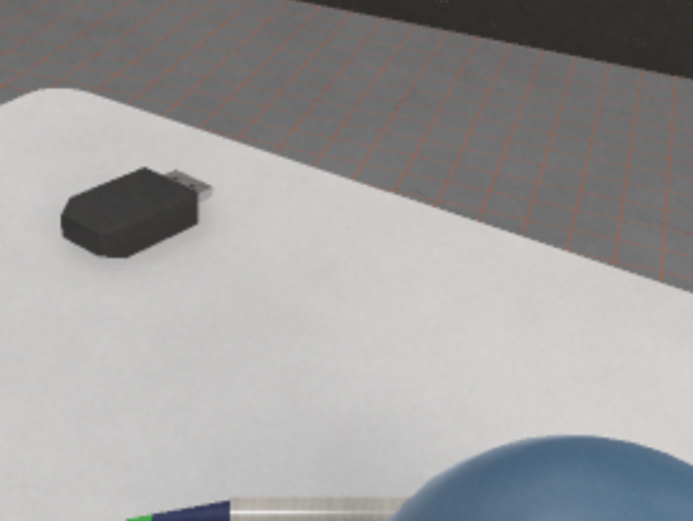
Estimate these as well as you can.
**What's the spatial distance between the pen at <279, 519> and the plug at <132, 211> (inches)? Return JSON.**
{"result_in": 4.5}

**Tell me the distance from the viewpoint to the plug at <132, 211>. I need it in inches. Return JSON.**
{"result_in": 11.4}

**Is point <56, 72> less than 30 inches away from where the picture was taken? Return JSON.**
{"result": true}

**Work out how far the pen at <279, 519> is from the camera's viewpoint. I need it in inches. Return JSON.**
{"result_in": 7.9}

